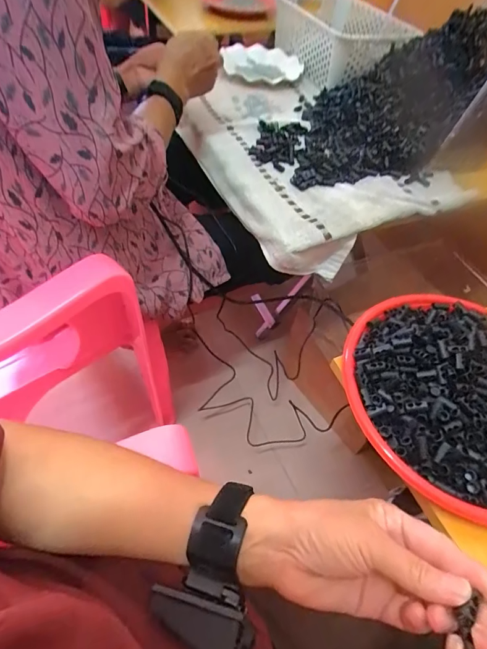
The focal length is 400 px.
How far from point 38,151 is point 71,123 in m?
0.044

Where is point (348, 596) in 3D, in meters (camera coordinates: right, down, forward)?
(0.067, 0.173, 0.257)

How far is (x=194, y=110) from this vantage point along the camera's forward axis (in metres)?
0.644

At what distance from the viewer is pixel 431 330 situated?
0.410 meters

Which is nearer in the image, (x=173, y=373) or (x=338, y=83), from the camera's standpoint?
(x=338, y=83)

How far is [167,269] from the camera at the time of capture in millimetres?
618

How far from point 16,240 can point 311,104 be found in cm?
59.9

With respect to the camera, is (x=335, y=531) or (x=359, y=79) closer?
(x=335, y=531)

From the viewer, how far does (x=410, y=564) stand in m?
0.235

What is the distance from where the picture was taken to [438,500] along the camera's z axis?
1.080 feet

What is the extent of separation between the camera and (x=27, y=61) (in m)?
0.351

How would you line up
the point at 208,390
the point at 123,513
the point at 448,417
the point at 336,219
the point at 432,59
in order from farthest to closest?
the point at 208,390 → the point at 432,59 → the point at 336,219 → the point at 448,417 → the point at 123,513

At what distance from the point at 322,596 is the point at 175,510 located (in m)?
0.108

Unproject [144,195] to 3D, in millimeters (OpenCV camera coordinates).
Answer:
(-118, -154, 483)

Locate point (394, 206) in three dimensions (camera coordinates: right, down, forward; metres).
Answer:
(0.219, -0.171, 0.585)

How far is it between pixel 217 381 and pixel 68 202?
1.984 ft

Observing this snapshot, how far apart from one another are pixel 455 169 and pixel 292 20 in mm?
544

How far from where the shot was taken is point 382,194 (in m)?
0.607

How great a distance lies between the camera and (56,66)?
0.360m

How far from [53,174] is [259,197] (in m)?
0.284

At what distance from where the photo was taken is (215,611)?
0.250 meters

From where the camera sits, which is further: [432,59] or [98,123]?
[432,59]

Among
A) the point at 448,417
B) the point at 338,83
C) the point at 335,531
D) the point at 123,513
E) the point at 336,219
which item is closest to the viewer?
the point at 335,531
